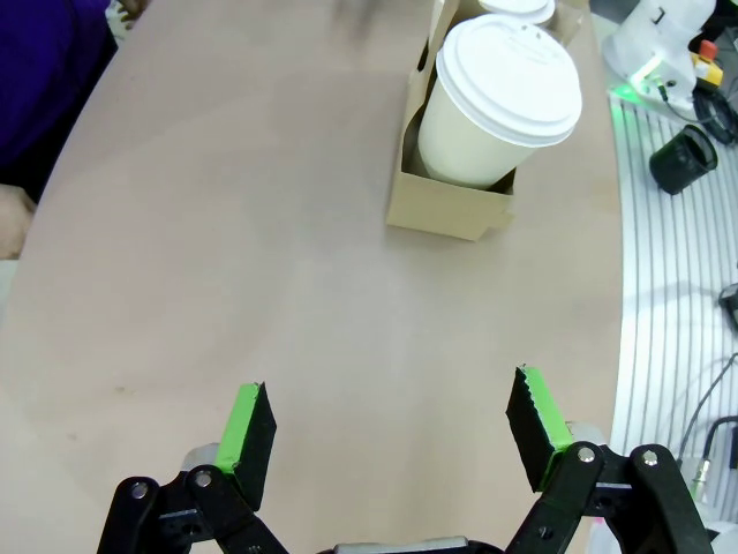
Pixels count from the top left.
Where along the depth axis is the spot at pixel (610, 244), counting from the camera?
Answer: The camera is 37.7 cm from the spot at pixel (610, 244).
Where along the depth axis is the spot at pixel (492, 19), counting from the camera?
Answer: The camera is 19.9 cm from the spot at pixel (492, 19).
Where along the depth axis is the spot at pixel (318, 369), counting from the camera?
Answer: The camera is 33.1 cm from the spot at pixel (318, 369).
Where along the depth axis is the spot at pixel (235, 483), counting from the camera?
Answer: The camera is 9.5 cm from the spot at pixel (235, 483).
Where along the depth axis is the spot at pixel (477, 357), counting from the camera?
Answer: The camera is 34.0 cm from the spot at pixel (477, 357).
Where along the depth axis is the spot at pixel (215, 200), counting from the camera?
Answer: The camera is 36.3 cm from the spot at pixel (215, 200).
